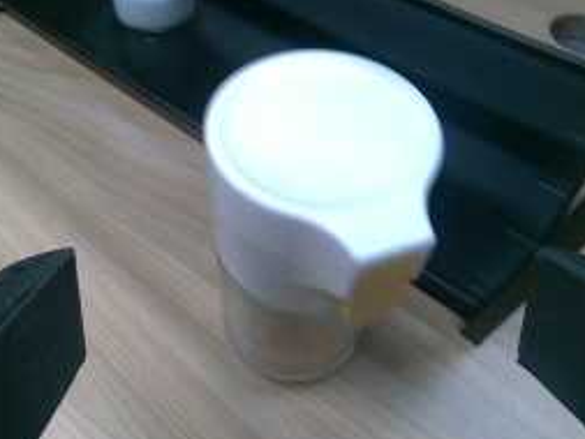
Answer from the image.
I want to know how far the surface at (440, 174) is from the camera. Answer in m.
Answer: 0.272
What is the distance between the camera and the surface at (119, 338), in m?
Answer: 0.223
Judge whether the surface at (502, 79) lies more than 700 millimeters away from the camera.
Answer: no
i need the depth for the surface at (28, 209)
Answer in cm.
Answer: 25.9
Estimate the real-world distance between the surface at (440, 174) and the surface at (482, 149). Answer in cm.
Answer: 3.3
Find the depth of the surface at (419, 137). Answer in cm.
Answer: 12.6
